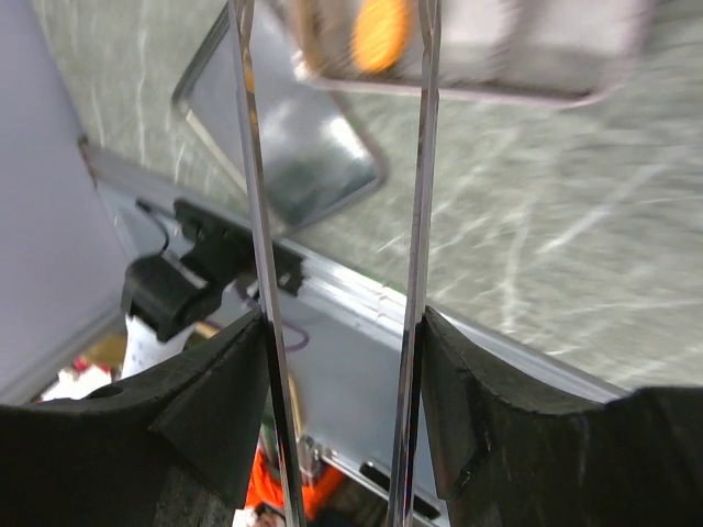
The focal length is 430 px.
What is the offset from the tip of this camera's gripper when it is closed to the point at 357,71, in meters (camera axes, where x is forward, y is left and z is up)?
(0.131, -0.004, 0.142)

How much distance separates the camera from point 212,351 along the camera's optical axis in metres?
0.100

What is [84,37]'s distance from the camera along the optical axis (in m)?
0.468

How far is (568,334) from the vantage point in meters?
0.362

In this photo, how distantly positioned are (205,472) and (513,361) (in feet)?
1.256

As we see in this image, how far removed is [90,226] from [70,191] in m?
0.071

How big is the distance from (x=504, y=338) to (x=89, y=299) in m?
0.691

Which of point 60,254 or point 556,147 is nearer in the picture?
point 556,147

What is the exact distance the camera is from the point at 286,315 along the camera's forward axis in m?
0.596

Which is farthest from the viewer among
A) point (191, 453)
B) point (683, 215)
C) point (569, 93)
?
point (683, 215)

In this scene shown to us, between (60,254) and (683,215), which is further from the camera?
(60,254)

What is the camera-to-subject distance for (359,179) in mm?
379

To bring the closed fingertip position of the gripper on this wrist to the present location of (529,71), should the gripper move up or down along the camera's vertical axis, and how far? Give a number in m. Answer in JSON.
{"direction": "up", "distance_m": 0.124}

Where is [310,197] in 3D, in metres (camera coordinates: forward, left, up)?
(0.428, 0.049, 0.063)

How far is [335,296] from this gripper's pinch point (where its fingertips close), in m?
0.359

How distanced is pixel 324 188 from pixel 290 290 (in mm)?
170

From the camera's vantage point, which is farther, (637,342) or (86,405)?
(637,342)

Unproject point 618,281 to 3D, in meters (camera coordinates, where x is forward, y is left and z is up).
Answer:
(0.309, -0.187, -0.015)

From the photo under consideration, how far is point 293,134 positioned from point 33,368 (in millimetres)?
623

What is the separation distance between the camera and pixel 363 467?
770 mm

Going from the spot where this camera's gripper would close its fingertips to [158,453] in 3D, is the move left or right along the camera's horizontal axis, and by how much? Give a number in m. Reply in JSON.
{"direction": "left", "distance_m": 0.026}

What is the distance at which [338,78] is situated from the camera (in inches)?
10.90

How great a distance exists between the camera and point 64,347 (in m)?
0.720

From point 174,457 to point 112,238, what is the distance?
77.2 centimetres

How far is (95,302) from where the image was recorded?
2.470 feet

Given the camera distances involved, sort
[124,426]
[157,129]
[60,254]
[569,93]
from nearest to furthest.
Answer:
1. [124,426]
2. [569,93]
3. [157,129]
4. [60,254]

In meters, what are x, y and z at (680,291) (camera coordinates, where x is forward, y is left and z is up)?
(0.290, -0.218, -0.021)
